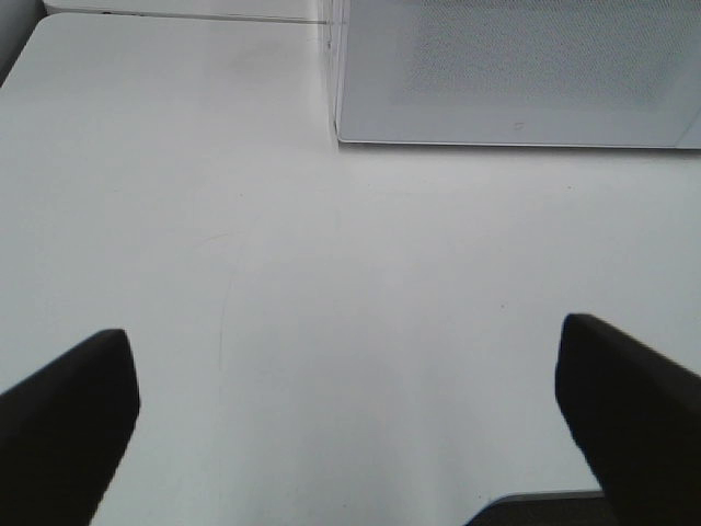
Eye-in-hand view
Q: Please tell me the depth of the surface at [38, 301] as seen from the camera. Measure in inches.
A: Around 15.9 inches.
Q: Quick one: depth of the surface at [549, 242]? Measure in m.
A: About 0.476 metres.
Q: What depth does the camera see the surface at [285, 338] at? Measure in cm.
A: Maybe 39.7 centimetres.
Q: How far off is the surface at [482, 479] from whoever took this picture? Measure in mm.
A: Close to 343 millimetres.
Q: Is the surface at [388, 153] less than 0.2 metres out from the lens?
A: Nope
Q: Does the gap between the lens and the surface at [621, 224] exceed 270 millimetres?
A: Yep
